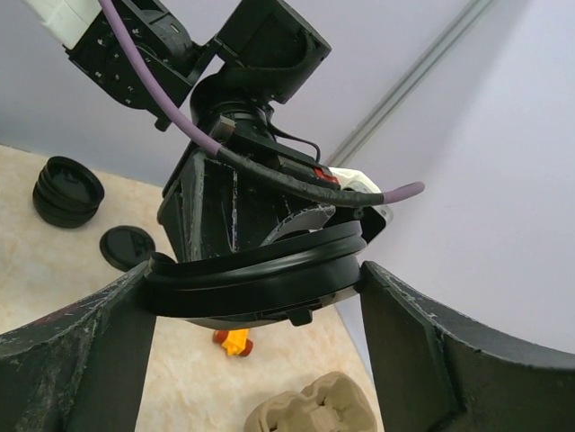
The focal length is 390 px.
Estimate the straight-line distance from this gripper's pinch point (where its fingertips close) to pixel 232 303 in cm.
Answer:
3.5

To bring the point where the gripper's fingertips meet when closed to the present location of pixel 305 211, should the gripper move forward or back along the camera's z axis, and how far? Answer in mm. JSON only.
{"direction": "forward", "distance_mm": 83}

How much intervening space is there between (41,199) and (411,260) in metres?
0.68

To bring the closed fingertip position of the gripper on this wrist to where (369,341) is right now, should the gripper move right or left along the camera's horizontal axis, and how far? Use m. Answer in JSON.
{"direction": "right", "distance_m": 0.039}

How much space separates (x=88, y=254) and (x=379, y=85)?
69.5 cm

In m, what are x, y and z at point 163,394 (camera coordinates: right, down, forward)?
(-0.160, 0.230, 0.490)

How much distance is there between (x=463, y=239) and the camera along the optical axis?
0.76 m

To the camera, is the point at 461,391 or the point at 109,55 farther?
the point at 109,55

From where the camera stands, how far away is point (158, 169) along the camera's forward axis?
827 mm

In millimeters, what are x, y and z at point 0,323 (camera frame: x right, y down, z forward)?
(-327, 122, 423)

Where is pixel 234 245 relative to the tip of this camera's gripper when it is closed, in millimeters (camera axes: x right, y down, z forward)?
(-15, -8, 37)

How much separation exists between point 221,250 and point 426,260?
0.70 metres

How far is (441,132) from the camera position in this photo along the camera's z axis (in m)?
0.83

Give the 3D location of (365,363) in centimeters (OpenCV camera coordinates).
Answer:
(16.2, 30.8, 81.7)

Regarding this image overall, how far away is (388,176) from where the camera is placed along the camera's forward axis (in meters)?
0.90

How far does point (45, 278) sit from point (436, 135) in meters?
0.77

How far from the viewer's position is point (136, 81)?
261 millimetres

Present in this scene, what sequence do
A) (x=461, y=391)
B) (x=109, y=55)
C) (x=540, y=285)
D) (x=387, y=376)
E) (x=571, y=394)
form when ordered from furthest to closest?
(x=540, y=285)
(x=109, y=55)
(x=387, y=376)
(x=461, y=391)
(x=571, y=394)

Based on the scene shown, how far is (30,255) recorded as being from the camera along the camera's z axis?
0.50 meters

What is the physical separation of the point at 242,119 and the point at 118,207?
1.611 feet

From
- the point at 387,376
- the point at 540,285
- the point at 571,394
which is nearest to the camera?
the point at 571,394

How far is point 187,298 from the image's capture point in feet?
0.39

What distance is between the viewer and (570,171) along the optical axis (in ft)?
2.15

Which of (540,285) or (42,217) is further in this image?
(540,285)

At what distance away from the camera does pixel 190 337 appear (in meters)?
0.58

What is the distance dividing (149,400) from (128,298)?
1.429 ft

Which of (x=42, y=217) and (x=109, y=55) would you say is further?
(x=42, y=217)
